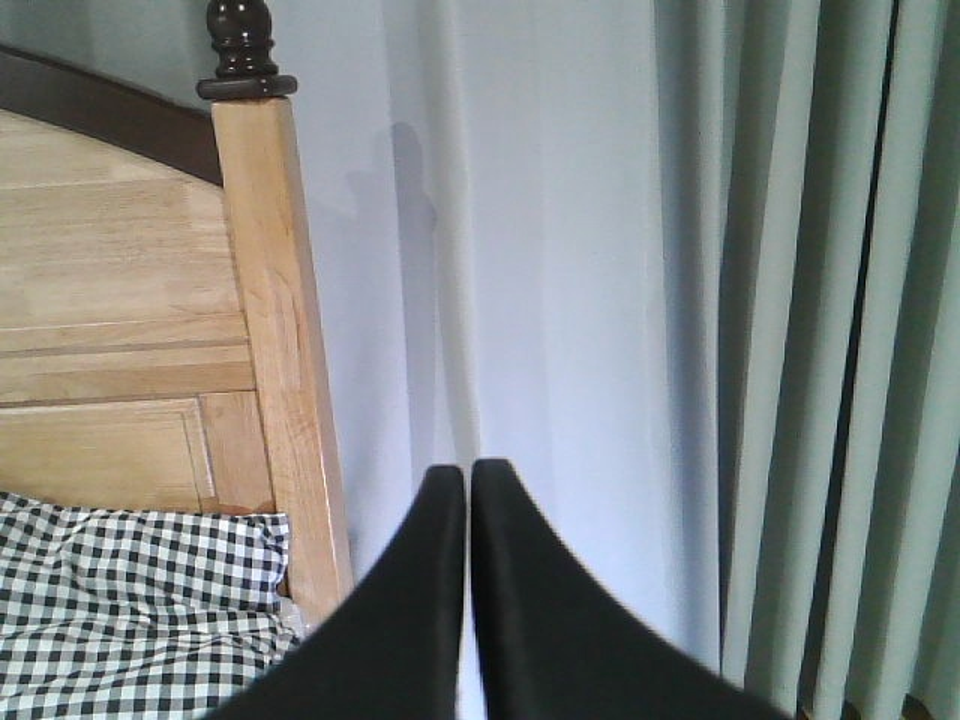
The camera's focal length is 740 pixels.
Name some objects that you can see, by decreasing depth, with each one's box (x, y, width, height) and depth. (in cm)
light grey curtain: [720, 0, 240, 720], 95.4 cm
wooden bed headboard: [0, 2, 351, 620], 78.4 cm
black white checkered bedding: [0, 492, 297, 226], 75.0 cm

